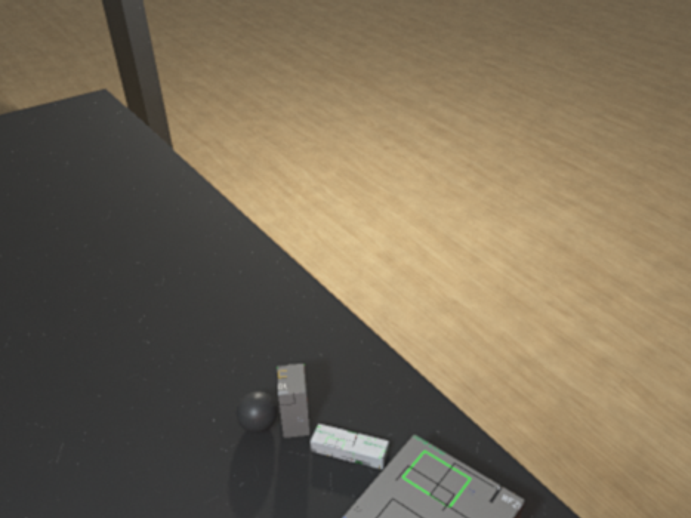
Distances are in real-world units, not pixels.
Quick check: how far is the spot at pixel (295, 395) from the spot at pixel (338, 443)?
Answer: ~6.7 centimetres.
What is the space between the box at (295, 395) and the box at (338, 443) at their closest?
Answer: ~0.9 centimetres.
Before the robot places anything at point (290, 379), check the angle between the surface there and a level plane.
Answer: ~0°.
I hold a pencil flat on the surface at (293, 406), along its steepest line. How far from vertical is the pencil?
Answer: ~0°.
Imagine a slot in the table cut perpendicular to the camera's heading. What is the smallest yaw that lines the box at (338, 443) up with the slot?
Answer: ~19°.
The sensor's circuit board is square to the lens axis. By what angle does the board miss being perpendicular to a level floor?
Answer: ~38°.
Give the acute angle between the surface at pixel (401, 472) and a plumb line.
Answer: ~90°.
